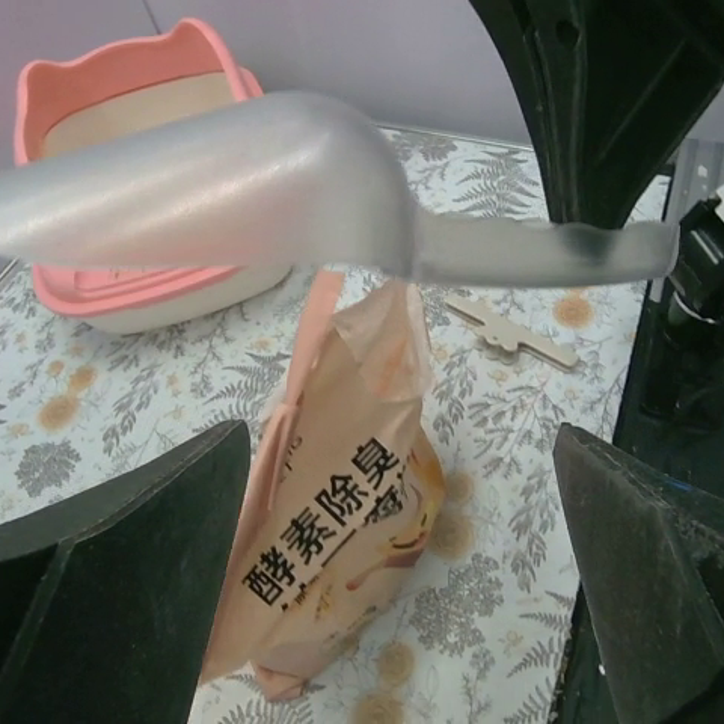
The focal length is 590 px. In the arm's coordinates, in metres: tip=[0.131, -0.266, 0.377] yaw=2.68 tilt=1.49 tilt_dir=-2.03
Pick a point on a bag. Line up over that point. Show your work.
Bag: pixel (347, 489)
Spot straight below the gripper: (440, 665)
Gap right in the image ~ -0.043 m
Gap up in the image ~ 0.058 m
Image right, in the arm's axes = (cos(yaw), sin(yaw)) = (cos(2.68), sin(2.68)) = (-0.895, 0.445)
Image up, in the arm's axes = (-sin(yaw), cos(yaw)) = (-0.445, -0.895)
Move = gap right * image right + gap up * image up = -0.043 * (-0.895, 0.445) + 0.058 * (-0.445, -0.895) = (0.013, -0.071) m
Target = tip + move = (0.131, -0.266) + (0.013, -0.071) = (0.144, -0.337) m
Distance to move = sqrt(0.013**2 + (-0.071)**2) = 0.072 m
Lined up already (within 0.02 m)? 0.072 >= 0.02, so no
